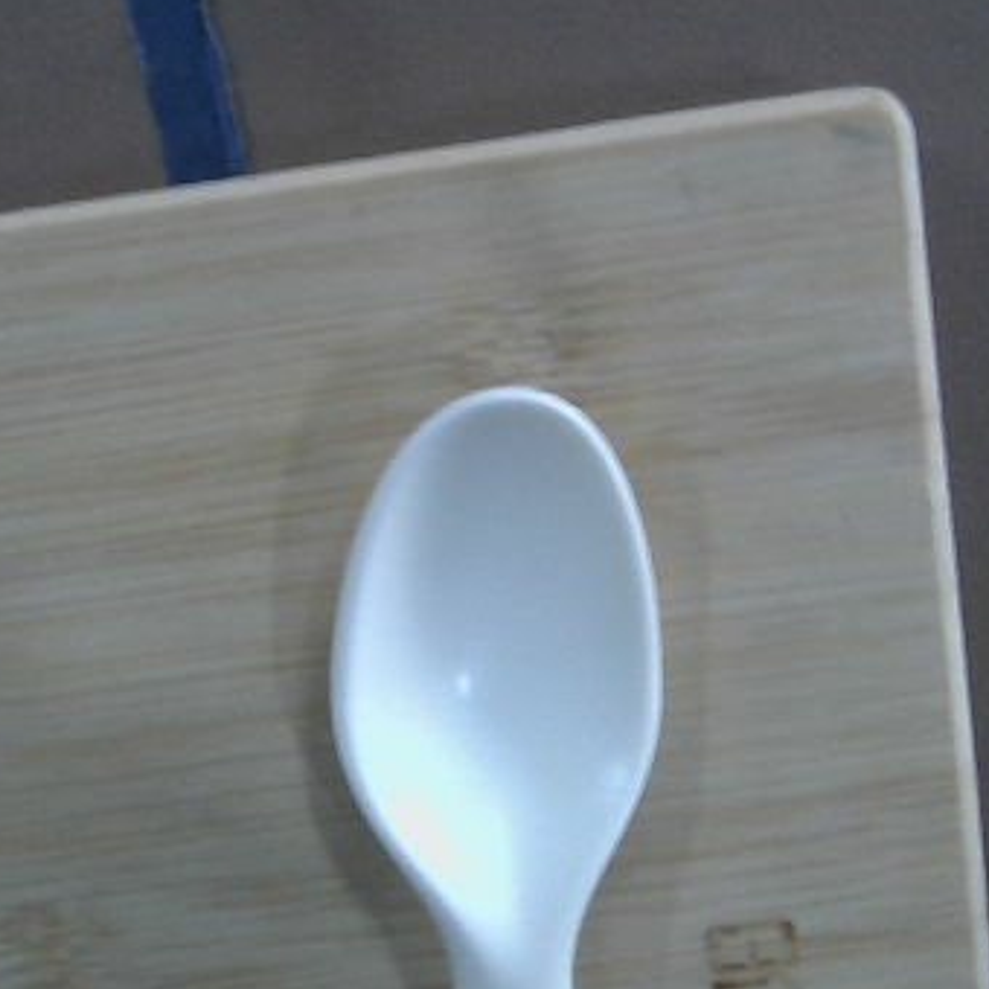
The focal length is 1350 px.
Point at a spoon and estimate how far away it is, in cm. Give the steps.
Pixel: (493, 679)
Opposite edges: (350, 783), (641, 783)
Apparent span = 641 - 350 = 291 px
Physical span ~ 3.0 cm
Depth = focal length * physical span / apparent span = 1350 * 3.0 / 291 = 13.9 cm
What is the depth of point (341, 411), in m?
0.139
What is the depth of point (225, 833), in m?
0.145
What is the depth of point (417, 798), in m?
0.137
